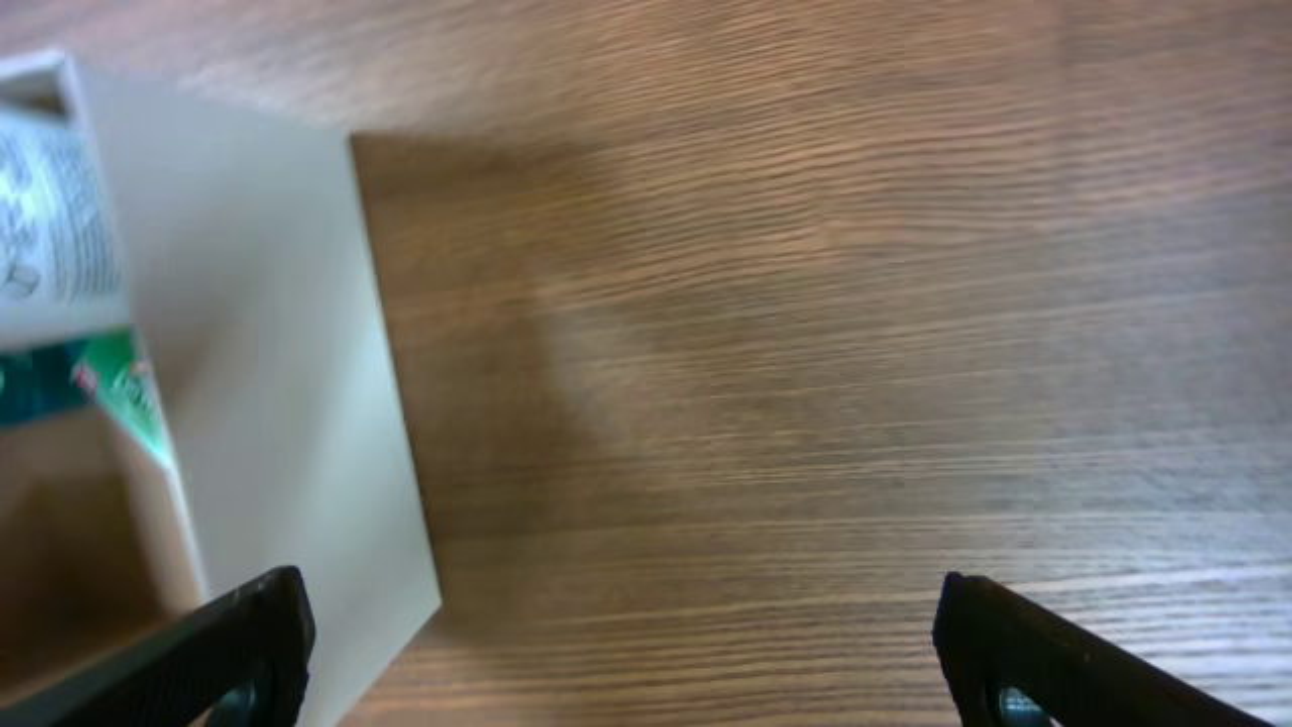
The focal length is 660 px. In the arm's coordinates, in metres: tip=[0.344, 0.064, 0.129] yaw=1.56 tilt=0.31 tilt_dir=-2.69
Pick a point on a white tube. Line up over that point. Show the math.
White tube: pixel (61, 271)
Where the gripper would land: (697, 399)
Gap right in the picture ~ -0.140 m
Gap up in the picture ~ 0.046 m
Picture right, in the arm's axes = (cos(yaw), sin(yaw)) = (cos(1.56), sin(1.56)) = (0.011, 1.000)
Picture up, in the arm's axes = (-sin(yaw), cos(yaw)) = (-1.000, 0.011)
Move = gap right * picture right + gap up * picture up = -0.140 * (0.011, 1.000) + 0.046 * (-1.000, 0.011) = (-0.048, -0.139) m
Goal = tip + move = (0.344, 0.064) + (-0.048, -0.139) = (0.296, -0.075) m
Length of the move = sqrt((-0.048)**2 + (-0.139)**2) = 0.147 m
Lined up to begin with (within 0.02 m)? 0.147 >= 0.02, so no
